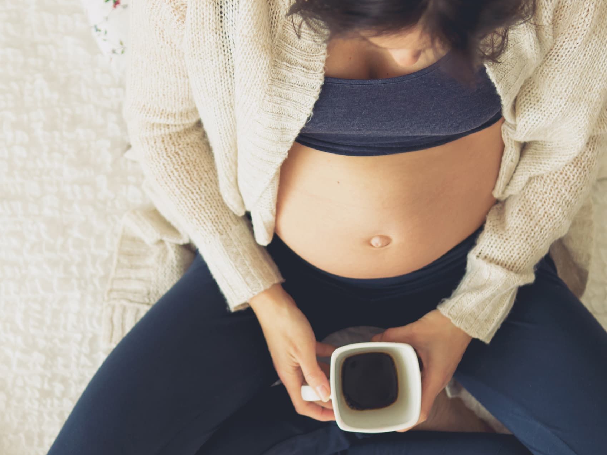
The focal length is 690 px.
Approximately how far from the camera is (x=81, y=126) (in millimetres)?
1216

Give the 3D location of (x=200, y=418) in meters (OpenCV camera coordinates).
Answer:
(-0.14, 0.26, 0.91)

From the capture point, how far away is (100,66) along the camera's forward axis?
123 cm

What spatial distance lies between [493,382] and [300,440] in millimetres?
281

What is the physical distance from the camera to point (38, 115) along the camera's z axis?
121cm

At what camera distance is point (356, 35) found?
58 centimetres

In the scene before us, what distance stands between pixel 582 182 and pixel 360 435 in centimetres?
47

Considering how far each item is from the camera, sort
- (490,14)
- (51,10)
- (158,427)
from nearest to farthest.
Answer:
(490,14) → (158,427) → (51,10)

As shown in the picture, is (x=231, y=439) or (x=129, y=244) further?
(x=129, y=244)

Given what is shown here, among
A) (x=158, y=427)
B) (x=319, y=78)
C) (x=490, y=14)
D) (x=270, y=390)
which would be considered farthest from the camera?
(x=270, y=390)

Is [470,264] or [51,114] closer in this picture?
[470,264]

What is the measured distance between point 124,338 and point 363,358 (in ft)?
1.10

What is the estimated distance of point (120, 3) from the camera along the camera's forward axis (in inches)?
43.7

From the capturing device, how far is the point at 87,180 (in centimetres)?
121

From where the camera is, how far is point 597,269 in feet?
4.04

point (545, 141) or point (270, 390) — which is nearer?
point (545, 141)

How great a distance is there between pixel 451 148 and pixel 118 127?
657 mm

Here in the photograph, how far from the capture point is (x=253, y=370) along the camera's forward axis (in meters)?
0.96

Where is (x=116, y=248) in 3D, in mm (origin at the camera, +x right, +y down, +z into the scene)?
(-317, 35, 1141)

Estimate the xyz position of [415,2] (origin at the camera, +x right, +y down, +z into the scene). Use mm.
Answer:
(84, -171, 538)

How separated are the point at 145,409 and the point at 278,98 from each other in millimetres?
440

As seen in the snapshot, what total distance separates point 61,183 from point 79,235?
10 cm

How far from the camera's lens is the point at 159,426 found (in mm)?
878
